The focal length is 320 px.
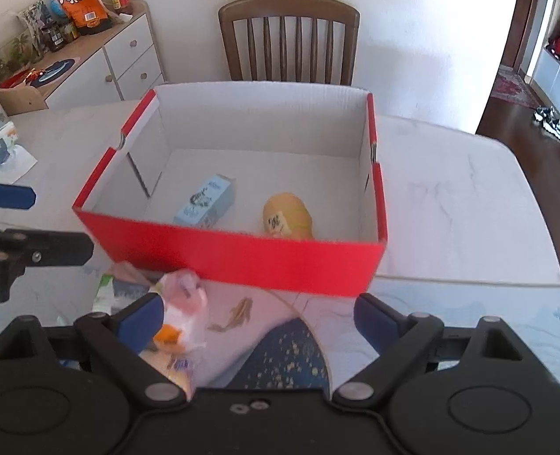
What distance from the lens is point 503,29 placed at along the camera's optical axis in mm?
791

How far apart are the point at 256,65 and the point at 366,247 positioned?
3.421 feet

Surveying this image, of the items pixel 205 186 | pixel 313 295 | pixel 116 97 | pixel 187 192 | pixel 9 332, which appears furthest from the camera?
pixel 116 97

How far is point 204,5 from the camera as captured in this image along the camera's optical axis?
0.932m

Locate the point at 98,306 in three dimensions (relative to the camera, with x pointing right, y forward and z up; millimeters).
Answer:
(-181, 286, -81)

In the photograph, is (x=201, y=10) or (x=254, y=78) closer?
(x=201, y=10)

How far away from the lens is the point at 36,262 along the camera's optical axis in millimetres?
125

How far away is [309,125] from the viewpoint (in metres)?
0.408

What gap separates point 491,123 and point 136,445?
236.6 cm

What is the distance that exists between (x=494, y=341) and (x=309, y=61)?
115.5cm

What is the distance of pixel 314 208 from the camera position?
0.397m

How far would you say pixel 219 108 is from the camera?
1.322 feet

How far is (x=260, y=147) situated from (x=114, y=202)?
8.39 inches

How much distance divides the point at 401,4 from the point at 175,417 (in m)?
1.170

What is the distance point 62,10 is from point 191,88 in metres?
0.932

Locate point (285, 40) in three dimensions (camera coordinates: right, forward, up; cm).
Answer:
(2.8, 100.8, 64.7)

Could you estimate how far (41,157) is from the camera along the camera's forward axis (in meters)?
0.491

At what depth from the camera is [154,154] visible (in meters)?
0.416

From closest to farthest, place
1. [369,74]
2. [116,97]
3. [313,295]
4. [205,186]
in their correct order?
1. [313,295]
2. [205,186]
3. [116,97]
4. [369,74]

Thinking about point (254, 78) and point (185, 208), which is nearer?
point (185, 208)

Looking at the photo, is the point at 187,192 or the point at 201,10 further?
the point at 201,10

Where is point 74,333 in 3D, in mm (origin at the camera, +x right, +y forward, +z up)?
(-58, 76, -30)

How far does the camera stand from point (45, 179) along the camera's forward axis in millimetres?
456
